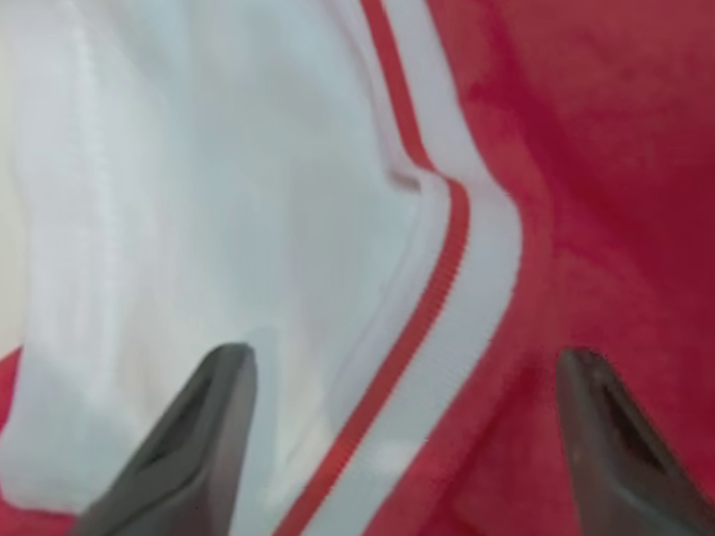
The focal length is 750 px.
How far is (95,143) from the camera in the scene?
128 millimetres

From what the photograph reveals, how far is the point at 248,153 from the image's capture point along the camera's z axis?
128 mm

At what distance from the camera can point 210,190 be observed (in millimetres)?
127

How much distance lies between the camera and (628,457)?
0.083 m

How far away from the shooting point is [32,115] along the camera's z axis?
12.9 centimetres
